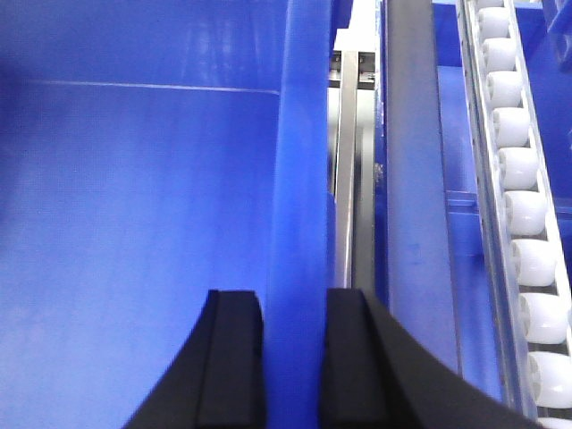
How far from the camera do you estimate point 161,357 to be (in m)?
0.270

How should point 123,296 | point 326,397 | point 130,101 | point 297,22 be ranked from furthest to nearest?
point 130,101, point 123,296, point 297,22, point 326,397

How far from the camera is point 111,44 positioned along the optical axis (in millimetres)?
312

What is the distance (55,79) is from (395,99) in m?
0.259

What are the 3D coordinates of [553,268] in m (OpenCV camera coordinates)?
(0.172, 0.041, 0.277)

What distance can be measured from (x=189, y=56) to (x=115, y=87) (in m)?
0.068

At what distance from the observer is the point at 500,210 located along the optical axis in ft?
0.995

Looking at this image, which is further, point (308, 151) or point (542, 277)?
point (542, 277)

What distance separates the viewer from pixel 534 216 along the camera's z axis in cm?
29.5

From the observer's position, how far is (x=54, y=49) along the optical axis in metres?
0.319

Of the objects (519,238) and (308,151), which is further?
(519,238)

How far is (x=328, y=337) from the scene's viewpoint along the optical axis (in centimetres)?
9.2

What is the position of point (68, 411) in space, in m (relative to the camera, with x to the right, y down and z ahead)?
(-0.125, 0.123, 0.260)

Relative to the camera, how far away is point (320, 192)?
5.13 inches

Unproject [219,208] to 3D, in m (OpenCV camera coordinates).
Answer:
(-0.042, 0.004, 0.292)

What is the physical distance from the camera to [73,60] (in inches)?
12.83

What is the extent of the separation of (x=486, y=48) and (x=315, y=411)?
1.203 feet

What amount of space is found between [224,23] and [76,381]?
9.44 inches

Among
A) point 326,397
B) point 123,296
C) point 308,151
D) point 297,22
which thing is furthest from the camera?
point 123,296

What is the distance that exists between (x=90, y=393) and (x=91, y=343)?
0.034 m

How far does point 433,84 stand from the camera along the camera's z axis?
1.022ft

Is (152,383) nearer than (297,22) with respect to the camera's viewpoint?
No
